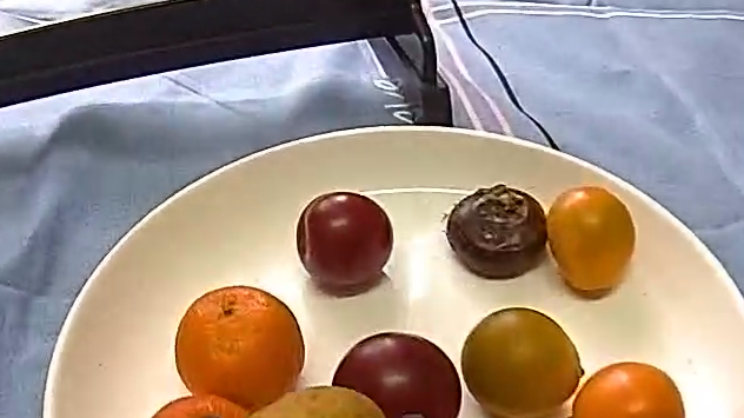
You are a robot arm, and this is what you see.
<question>Which side of centre would the yellow-green round fruit @ column 517, row 357 appear on in a copy of this photo wrongly mirrored left-to-right once, left or right?</question>
<answer>left</answer>
<question>If this photo were printed as a transparency, would the yellow-green round fruit @ column 517, row 357 appear on the right or left when viewed face-up?</question>
<answer>right</answer>
